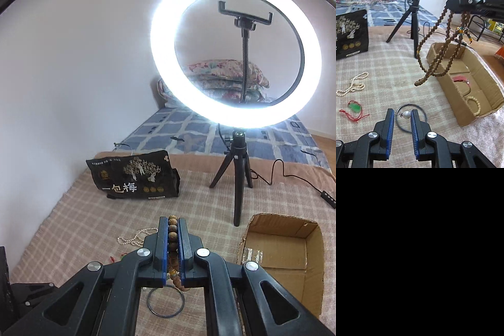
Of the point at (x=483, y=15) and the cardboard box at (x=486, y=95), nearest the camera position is the point at (x=483, y=15).
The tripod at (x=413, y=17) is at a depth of 0.337 metres.
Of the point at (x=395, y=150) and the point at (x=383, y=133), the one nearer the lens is the point at (x=383, y=133).
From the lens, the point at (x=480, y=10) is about 0.108 metres away.
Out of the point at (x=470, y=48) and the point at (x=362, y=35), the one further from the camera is the point at (x=470, y=48).
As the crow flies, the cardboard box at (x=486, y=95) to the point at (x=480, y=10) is 0.321 metres.
